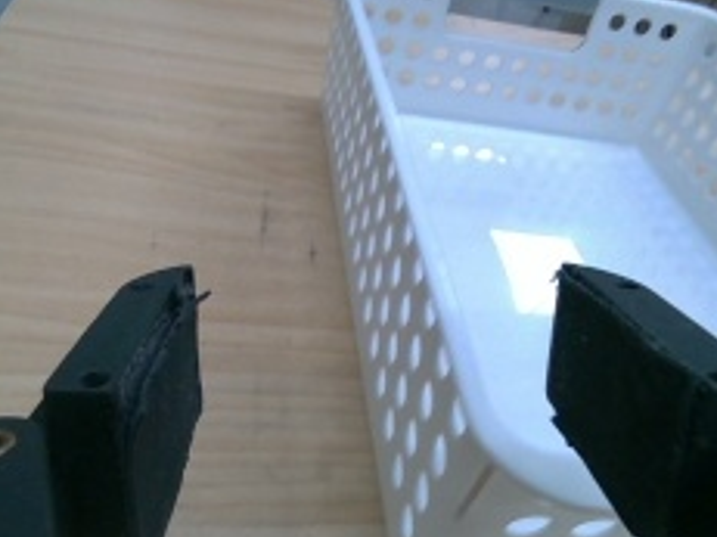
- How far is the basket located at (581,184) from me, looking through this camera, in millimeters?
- Around 367 mm.
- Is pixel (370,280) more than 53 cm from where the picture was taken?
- Nope.
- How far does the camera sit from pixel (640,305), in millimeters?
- It's roughly 90 mm from the lens.
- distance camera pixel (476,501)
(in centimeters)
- 13.7 cm, roughly.
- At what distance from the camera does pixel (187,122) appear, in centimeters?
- About 33.1 cm.
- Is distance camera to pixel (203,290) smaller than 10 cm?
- Nope.
